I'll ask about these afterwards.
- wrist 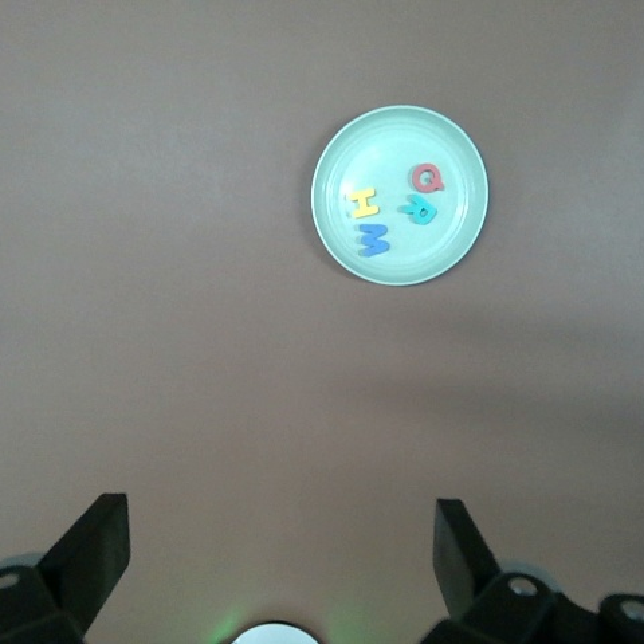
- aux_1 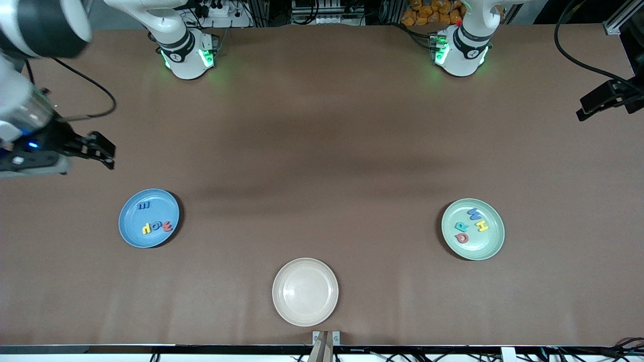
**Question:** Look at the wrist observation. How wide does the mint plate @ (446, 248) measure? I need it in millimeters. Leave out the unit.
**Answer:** 200

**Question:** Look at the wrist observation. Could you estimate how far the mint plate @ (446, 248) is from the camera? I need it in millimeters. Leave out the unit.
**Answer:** 611

